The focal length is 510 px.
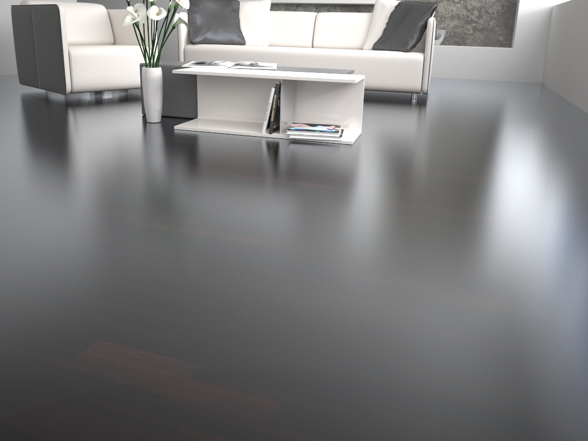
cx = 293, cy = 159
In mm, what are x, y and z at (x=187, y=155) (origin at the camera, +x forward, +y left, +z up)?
(2186, 461, 19)

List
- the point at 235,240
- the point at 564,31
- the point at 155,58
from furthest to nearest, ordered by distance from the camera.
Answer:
the point at 564,31 > the point at 155,58 > the point at 235,240

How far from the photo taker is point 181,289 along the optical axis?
1.07 m

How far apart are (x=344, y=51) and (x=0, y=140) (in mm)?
2699

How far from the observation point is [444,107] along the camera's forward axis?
379cm

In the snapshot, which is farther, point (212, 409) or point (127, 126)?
point (127, 126)

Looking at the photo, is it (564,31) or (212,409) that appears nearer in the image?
(212,409)

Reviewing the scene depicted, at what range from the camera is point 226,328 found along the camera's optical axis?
3.08 feet

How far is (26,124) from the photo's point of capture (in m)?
2.75

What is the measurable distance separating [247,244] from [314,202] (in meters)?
0.39

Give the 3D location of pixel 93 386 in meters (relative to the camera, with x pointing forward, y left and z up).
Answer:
(0.78, 0.31, -0.35)

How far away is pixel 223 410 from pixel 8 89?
13.6ft

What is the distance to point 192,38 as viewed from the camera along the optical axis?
14.9 feet

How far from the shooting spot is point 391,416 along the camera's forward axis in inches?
29.0

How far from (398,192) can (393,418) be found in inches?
42.6

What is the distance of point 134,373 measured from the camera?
811mm

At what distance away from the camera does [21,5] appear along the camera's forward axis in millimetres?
3789

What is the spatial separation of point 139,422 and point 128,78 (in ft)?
11.3

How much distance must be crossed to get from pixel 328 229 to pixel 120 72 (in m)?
2.87

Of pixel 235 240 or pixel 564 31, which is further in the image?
pixel 564 31

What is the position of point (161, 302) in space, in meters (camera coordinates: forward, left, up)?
(1.02, 0.27, -0.29)

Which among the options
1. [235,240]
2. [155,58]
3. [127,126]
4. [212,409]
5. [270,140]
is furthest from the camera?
[155,58]

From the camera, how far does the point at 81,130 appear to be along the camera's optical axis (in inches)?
104
